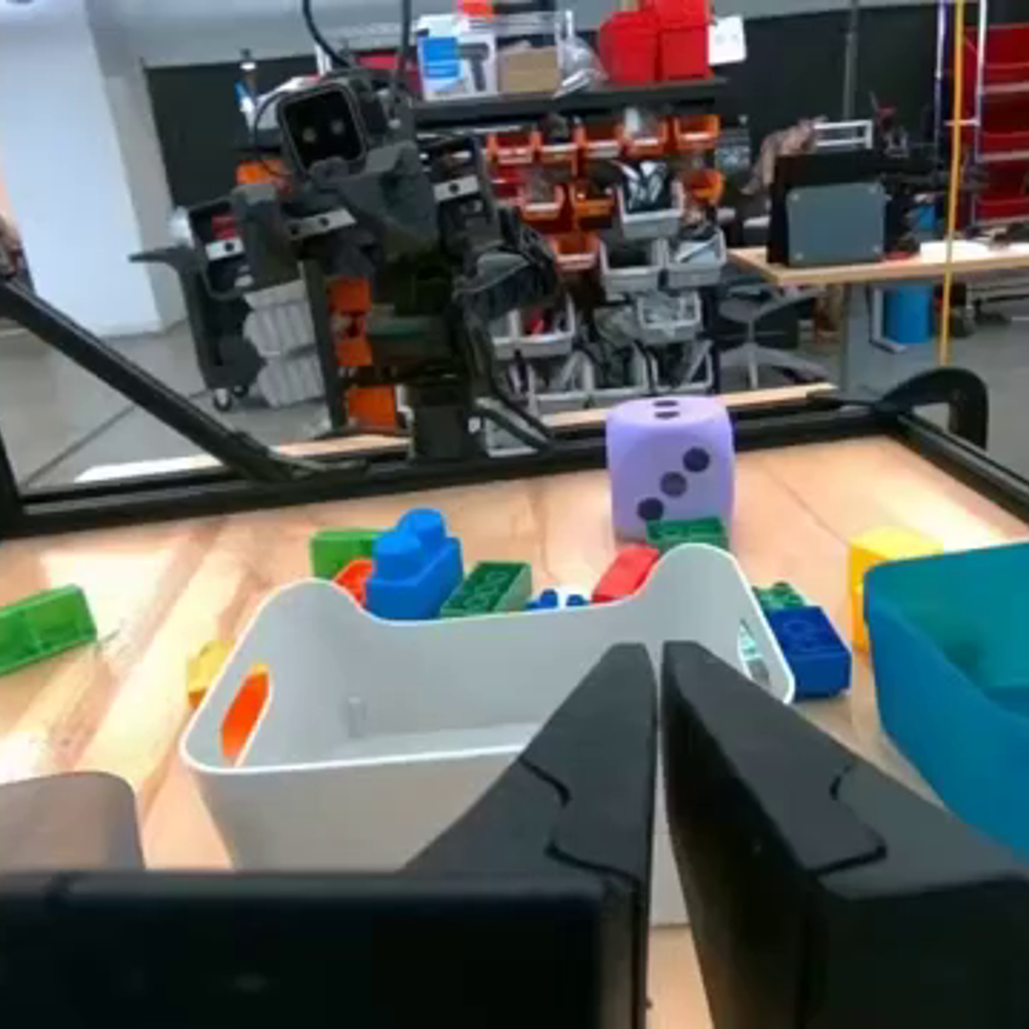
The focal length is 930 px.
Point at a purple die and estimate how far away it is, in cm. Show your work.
Position in the image: (673, 430)
Edges: (609, 472), (731, 461)
Span in the image = sqrt((731 - 609)**2 + (472 - 461)**2) = 122 px
Real span ~ 7.7 cm
Depth = focal length * real span / span in the image = 930 * 7.7 / 122 = 58.7 cm
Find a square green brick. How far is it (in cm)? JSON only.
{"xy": [341, 544], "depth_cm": 57.1}
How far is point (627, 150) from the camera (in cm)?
218.9
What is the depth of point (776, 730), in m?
0.08
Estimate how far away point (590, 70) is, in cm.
217.5
